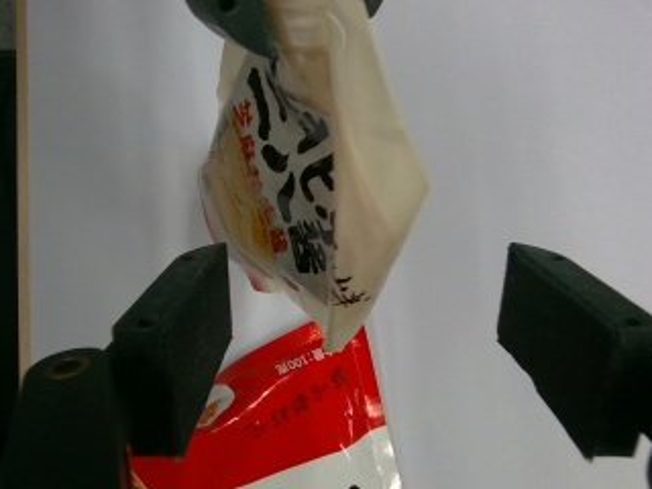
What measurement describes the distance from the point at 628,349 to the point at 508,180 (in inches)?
9.24

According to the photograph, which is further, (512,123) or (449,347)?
(512,123)

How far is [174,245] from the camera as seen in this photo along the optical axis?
22.9 centimetres

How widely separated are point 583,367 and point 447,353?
19.2cm

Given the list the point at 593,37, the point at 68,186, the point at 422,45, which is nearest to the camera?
the point at 68,186

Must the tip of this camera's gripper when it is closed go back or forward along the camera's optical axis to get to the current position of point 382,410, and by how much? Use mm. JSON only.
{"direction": "forward", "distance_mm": 124}

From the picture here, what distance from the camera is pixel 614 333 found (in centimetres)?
6.3

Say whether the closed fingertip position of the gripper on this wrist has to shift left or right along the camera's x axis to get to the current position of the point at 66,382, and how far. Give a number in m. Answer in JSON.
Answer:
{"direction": "left", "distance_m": 0.046}

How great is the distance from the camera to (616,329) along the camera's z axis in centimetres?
6.3

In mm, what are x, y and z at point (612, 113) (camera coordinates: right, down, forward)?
(200, -92, 305)

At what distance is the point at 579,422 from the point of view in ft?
0.239

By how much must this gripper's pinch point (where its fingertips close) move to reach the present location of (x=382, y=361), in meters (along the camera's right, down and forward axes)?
(0.022, 0.059, 0.133)

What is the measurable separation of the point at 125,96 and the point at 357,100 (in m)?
0.201

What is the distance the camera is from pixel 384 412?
240mm

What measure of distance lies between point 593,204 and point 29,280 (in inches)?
13.12

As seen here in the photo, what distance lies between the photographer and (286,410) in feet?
0.684

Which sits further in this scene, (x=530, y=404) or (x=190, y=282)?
(x=530, y=404)

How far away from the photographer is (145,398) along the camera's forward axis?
6.8cm

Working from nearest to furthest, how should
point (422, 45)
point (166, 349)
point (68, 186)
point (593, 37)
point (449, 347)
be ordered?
point (166, 349), point (68, 186), point (449, 347), point (422, 45), point (593, 37)

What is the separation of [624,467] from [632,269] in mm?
125

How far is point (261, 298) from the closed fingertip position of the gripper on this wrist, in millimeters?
132

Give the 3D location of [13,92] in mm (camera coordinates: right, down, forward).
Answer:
(-236, -115, 333)

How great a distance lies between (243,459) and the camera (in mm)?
203

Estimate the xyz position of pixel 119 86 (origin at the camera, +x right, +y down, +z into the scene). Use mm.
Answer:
(-109, -83, 233)

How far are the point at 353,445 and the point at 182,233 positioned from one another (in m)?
0.140

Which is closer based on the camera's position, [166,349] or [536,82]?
[166,349]

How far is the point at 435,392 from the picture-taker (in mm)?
250
